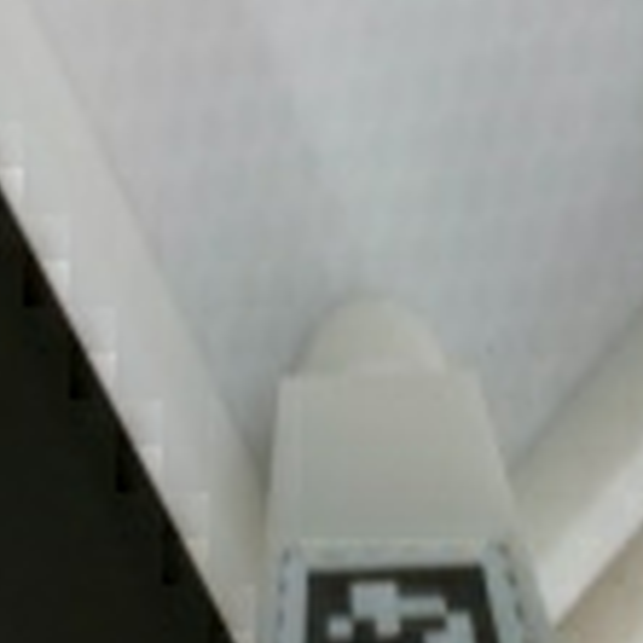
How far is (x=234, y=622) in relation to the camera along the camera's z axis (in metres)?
0.152

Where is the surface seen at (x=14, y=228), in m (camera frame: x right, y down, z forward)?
(-0.056, -0.009, 0.172)

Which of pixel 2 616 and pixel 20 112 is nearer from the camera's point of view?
pixel 20 112

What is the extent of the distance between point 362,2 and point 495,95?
2.5cm

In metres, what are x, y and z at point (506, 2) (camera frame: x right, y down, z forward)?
(0.032, -0.031, 0.161)

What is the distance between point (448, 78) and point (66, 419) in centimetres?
8.1

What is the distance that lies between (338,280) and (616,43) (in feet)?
0.179

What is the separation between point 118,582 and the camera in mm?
182

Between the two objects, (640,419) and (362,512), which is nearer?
(362,512)

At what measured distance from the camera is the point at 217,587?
0.151 metres

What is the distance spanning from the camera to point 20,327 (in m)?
0.174

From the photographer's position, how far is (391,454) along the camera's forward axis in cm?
11.4

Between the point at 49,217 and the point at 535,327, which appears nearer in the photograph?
the point at 49,217

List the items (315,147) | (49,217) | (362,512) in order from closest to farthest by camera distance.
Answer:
(362,512) < (49,217) < (315,147)

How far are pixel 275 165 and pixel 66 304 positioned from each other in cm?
4.1

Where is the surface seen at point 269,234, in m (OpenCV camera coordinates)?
(-0.009, -0.009, 0.168)

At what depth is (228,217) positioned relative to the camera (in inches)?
6.62

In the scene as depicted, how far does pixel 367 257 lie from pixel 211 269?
2.9 centimetres

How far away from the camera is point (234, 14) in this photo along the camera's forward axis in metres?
0.163

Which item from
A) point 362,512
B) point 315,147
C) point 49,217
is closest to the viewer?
point 362,512

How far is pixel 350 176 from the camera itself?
0.546ft

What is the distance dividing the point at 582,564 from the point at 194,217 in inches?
3.04

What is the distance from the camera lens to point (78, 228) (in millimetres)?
149
